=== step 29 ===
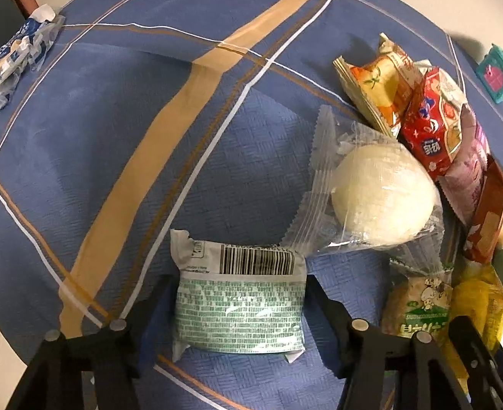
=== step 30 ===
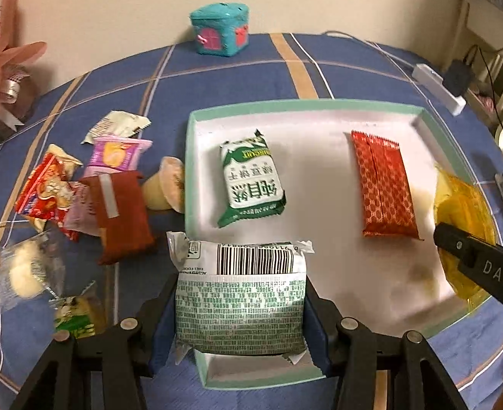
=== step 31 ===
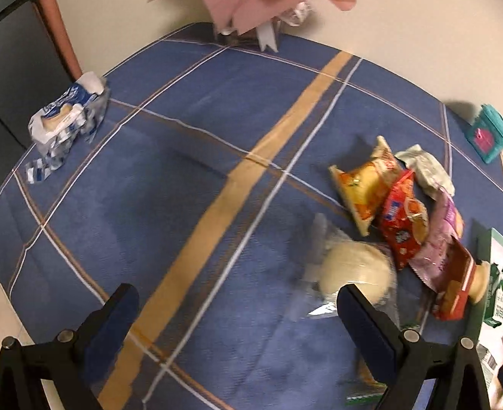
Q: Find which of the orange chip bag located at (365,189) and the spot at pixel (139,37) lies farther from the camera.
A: Depth comparison of the orange chip bag located at (365,189) and the spot at pixel (139,37): the farther is the spot at pixel (139,37).
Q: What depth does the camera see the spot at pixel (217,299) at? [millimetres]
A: Looking through the camera, the spot at pixel (217,299) is about 181 mm away.
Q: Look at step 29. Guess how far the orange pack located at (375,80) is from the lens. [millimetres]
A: Along the camera's viewing axis, the orange pack located at (375,80) is 120 mm out.
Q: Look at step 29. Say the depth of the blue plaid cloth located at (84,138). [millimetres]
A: The blue plaid cloth located at (84,138) sits 134 mm from the camera.
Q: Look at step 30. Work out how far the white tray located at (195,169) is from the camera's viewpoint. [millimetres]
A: The distance from the camera to the white tray located at (195,169) comes out to 201 mm.
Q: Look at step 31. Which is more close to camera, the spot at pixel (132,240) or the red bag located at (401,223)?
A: For the spot at pixel (132,240) versus the red bag located at (401,223), closer to the camera is the red bag located at (401,223).
